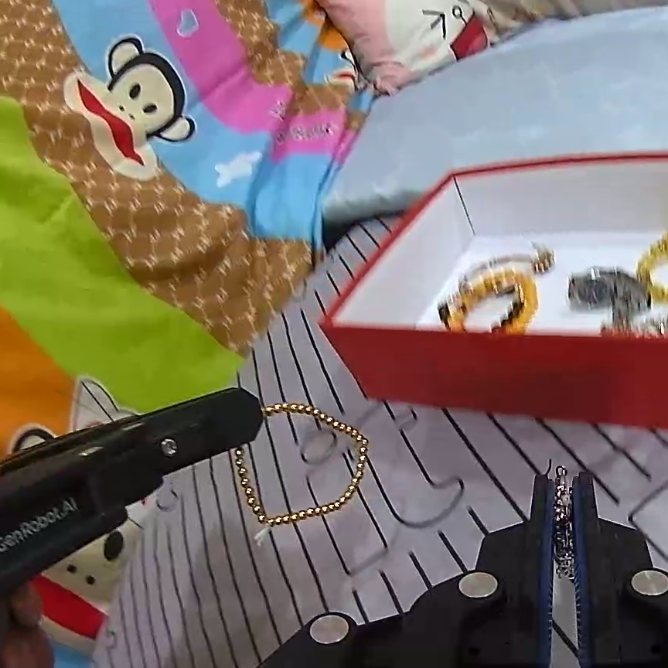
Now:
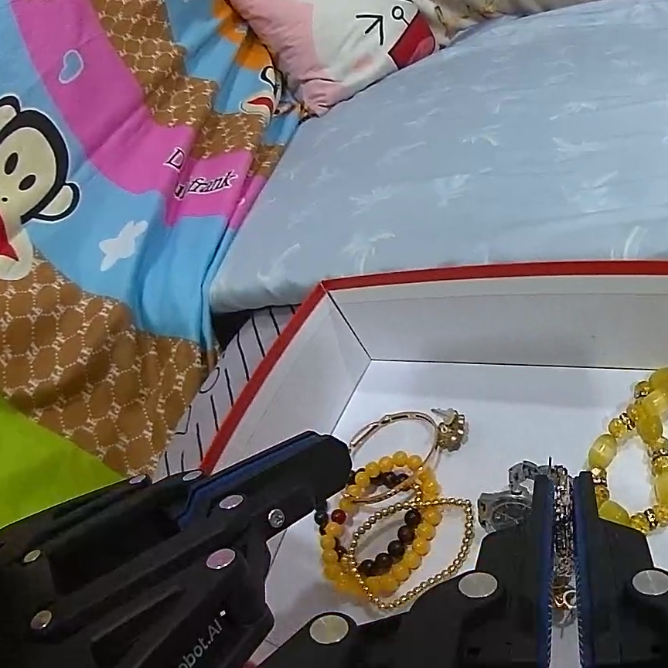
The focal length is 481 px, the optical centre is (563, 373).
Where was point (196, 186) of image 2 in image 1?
[297, 134]
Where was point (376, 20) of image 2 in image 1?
[439, 16]
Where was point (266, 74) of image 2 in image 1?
[345, 55]
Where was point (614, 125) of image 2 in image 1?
[647, 97]
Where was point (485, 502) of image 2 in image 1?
[575, 282]
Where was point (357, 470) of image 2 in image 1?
[474, 284]
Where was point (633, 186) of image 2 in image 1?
[662, 131]
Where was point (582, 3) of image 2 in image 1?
[616, 11]
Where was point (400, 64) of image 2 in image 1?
[459, 56]
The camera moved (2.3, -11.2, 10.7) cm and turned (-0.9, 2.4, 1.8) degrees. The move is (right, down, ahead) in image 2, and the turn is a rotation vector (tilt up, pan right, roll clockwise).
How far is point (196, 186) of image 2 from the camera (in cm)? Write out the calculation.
In image 1: (297, 134)
Lens distortion: too large to triangulate
Depth ≈ 40.1 cm
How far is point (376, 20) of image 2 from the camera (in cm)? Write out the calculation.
In image 1: (439, 16)
Lens distortion: too large to triangulate
Depth ≈ 63.5 cm
